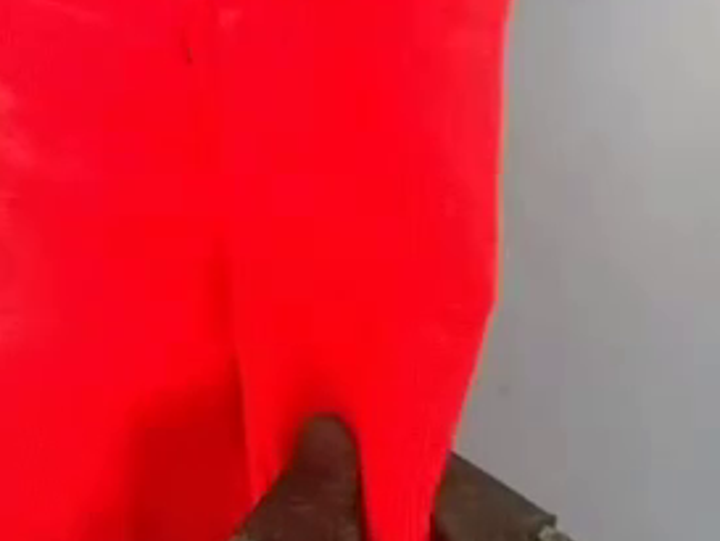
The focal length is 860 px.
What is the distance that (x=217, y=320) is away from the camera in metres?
0.120

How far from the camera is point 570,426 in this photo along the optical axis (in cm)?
14.0

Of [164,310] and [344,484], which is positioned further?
[164,310]

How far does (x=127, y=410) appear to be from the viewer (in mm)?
108

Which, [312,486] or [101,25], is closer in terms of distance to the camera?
[312,486]

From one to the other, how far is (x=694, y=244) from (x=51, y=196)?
0.431ft

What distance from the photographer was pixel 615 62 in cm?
20.4

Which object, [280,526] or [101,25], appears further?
[101,25]

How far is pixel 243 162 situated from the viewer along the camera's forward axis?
0.128m

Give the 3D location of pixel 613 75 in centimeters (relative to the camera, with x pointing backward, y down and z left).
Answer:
(-20.1, -4.4, -5.6)

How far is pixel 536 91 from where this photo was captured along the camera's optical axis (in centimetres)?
18.3

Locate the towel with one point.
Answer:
(410, 457)

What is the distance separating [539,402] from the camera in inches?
5.45

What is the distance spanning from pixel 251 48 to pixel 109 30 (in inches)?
0.89

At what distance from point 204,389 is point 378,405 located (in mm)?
28

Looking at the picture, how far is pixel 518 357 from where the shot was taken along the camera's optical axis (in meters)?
0.141

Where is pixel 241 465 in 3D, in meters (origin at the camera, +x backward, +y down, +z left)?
(-0.114, 0.026, 0.016)

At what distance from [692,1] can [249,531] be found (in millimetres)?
213
